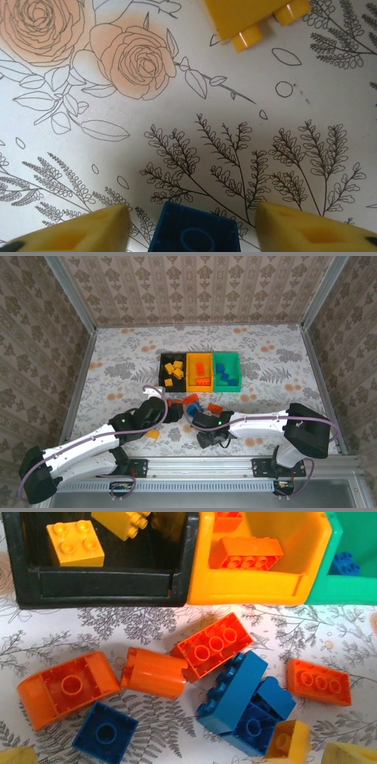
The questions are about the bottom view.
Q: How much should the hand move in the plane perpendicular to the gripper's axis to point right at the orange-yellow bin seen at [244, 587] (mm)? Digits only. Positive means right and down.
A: +57, -18
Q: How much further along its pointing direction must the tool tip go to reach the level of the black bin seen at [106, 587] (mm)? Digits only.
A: 131
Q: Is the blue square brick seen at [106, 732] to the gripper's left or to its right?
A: left
